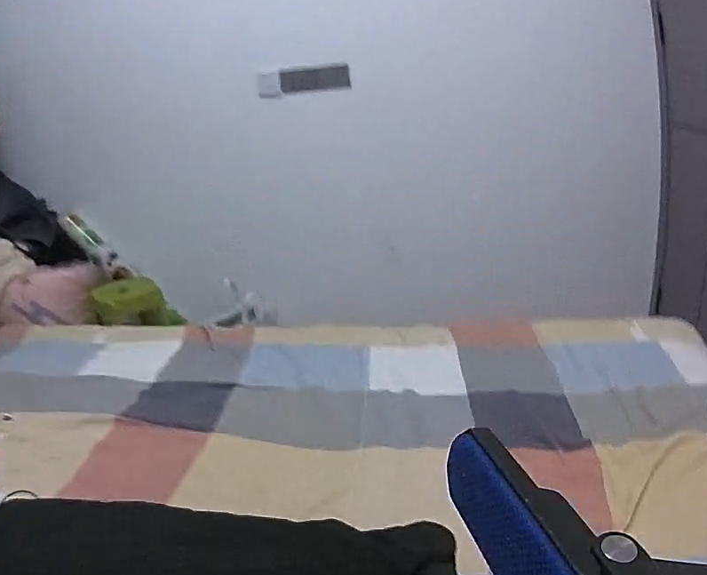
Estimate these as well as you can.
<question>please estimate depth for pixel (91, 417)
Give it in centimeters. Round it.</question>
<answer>It's about 88 cm away.</answer>
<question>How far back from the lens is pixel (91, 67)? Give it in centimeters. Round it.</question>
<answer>188 cm, roughly.</answer>
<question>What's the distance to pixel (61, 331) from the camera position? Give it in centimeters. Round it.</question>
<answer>Roughly 124 cm from the viewpoint.</answer>
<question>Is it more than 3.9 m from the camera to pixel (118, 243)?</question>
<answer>No</answer>
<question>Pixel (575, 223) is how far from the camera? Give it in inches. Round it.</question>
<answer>I'd say 79 in.</answer>
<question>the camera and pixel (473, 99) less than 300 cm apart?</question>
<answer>Yes</answer>
